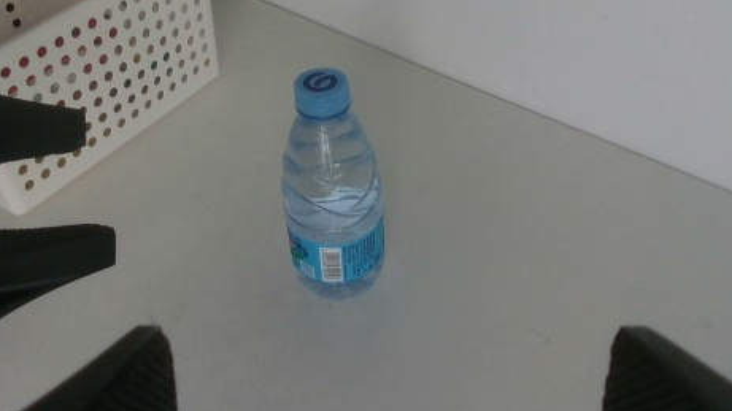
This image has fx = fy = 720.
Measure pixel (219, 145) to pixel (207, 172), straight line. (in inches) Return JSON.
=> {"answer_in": 1.5}
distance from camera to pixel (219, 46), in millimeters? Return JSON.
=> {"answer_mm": 749}
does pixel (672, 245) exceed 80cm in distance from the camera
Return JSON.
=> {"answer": false}
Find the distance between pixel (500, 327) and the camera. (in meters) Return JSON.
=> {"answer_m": 0.477}
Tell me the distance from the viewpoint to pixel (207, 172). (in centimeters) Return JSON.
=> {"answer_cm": 59.9}
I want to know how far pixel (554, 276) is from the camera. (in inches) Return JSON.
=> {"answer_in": 20.0}
